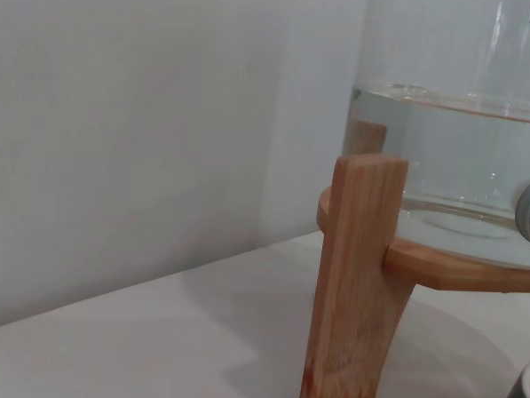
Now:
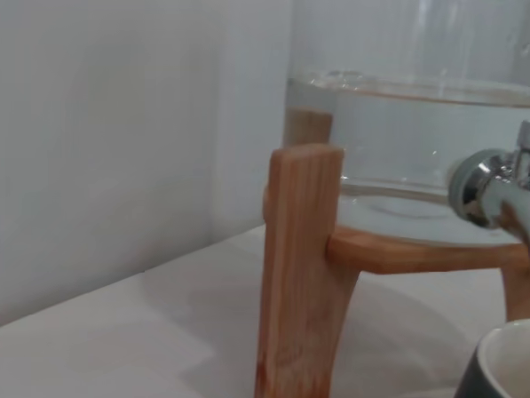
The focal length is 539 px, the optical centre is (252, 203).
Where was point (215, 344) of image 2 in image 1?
[258, 346]
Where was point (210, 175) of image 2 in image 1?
[260, 180]
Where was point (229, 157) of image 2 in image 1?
[280, 164]
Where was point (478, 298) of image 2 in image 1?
[528, 325]
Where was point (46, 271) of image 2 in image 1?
[99, 261]
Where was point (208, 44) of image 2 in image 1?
[269, 51]
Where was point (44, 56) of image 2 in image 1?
[116, 54]
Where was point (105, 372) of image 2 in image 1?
[150, 364]
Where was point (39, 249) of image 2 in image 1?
[94, 239]
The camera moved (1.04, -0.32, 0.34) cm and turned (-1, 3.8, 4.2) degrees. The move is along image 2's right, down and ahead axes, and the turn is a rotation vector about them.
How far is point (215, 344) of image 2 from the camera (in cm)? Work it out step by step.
Same point in image 1: (258, 346)
Lens distortion: small
With the camera's turn undone = (258, 346) rotated by (1, -3.8, -4.2) degrees = (232, 337)
Disparity in x = 232 − 215 = 17 px
Pixels from centre = 232 − 252 = -20 px
Depth = (focal length × move right − pixels from centre × move ahead) / disparity = (539 × 1.04 − (-20) × 0.34) / 17 = (560.56 − (-6.8)) / 17 = 567.36 / 17 = 33.4 cm
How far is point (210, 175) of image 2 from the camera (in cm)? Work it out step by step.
Same point in image 1: (260, 180)
Lens distortion: small
With the camera's turn undone = (260, 180) rotated by (1, -3.8, -4.2) degrees = (222, 171)
Disparity in x = 222 − 210 = 12 px
Pixels from centre = 222 − 252 = -30 px
Depth = (focal length × move right − pixels from centre × move ahead) / disparity = (539 × 1.04 − (-30) × 0.34) / 12 = (560.56 − (-10.2)) / 12 = 570.76 / 12 = 47.6 cm
